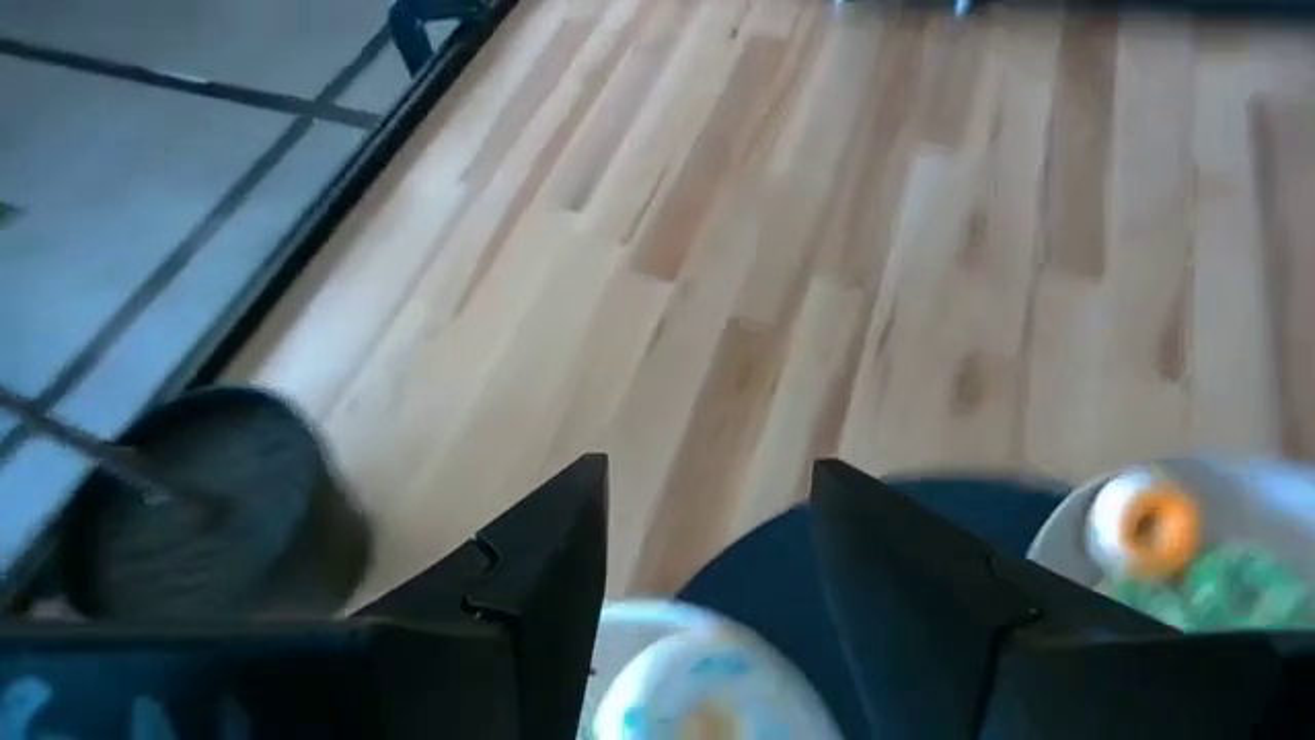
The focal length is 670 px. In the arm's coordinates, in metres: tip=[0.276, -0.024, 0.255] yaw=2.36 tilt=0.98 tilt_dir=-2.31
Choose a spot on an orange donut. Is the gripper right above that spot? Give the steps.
Orange donut: pixel (1161, 516)
Where the gripper would land: (716, 716)
Gap right in the picture ≈ 0.219 m
Gap up in the picture ≈ 0.083 m
Picture right, in the arm's axes = (cos(yaw), sin(yaw)) = (cos(2.36), sin(2.36)) = (-0.710, 0.704)
Picture up, in the arm's axes = (-sin(yaw), cos(yaw)) = (-0.704, -0.710)
Move = gap right * picture right + gap up * picture up = 0.219 * (-0.710, 0.704) + 0.083 * (-0.704, -0.710) = (-0.214, 0.095) m
Goal = tip + move = (0.276, -0.024) + (-0.214, 0.095) = (0.062, 0.071) m
Distance to move = sqrt((-0.214)^2 + 0.095^2) = 0.234 m
Lined up (within 0.02 m)? 0.234 >= 0.02, so no
